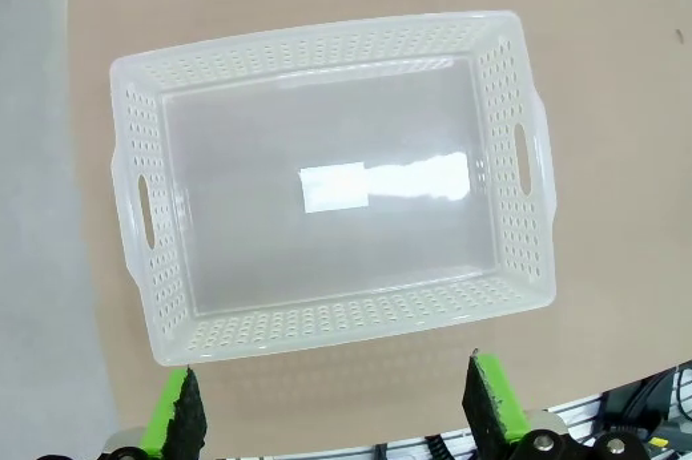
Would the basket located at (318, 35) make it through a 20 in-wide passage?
Yes.
